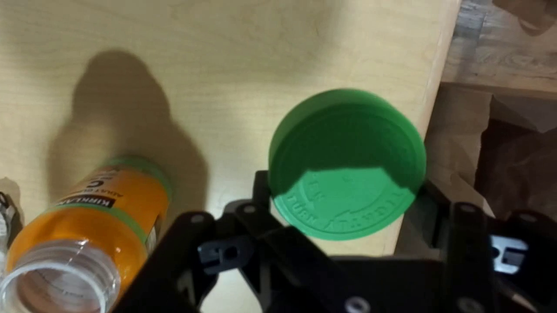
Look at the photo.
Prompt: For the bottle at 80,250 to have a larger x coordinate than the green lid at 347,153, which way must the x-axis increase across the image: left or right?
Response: left

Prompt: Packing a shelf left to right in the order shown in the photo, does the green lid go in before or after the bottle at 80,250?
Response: after

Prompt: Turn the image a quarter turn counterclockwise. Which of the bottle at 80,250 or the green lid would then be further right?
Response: the bottle

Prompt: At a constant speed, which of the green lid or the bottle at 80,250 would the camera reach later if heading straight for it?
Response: the bottle

